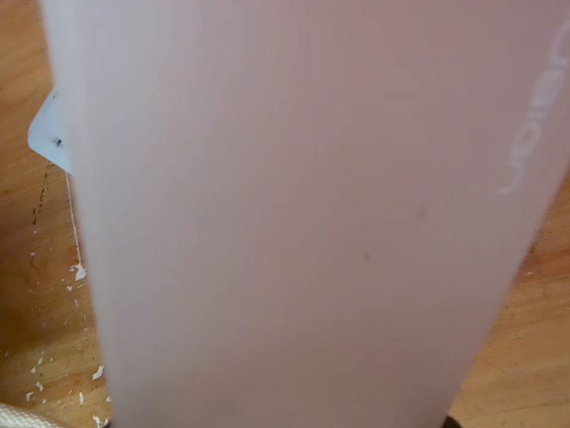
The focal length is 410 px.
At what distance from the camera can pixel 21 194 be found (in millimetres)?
381

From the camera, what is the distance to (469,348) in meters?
0.077

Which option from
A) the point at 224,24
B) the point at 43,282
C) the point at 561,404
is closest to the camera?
the point at 224,24

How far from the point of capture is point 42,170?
1.250 feet

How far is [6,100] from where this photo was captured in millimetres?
430

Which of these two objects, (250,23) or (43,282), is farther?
(43,282)

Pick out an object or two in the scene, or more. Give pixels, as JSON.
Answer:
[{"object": "pencil case", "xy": [310, 168]}]

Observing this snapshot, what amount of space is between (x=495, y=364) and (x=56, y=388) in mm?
302

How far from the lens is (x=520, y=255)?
0.067 metres

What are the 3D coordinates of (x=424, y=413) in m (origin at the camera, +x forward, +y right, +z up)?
(0.084, 0.029, -0.038)

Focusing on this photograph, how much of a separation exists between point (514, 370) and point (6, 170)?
0.450 metres

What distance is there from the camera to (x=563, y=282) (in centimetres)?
22.5

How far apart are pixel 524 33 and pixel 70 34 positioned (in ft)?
0.179

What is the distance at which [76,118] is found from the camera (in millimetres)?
51

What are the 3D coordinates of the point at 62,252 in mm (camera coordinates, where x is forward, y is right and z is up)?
(344, -189, -30)

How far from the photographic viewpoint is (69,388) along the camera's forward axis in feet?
0.998

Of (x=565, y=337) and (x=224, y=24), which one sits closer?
(x=224, y=24)
